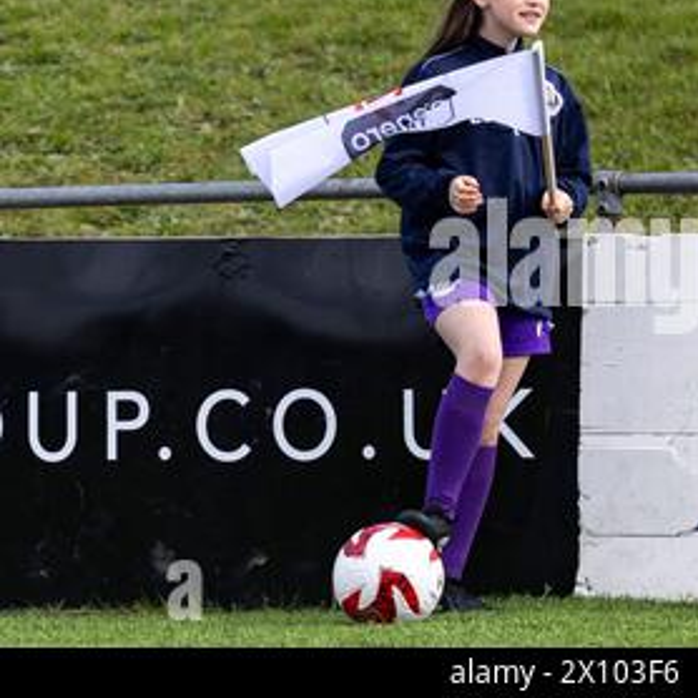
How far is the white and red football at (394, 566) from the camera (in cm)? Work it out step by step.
Edges: (330, 574), (444, 573)
True size: about 28.9 cm
Size in the image = sqrt((444 - 330)^2 + (574 - 573)^2) = 114 px
Focal length: about 5240 px
Depth = focal length * true size / size in the image = 5240 * 28.9 / 114 = 1328.4 cm
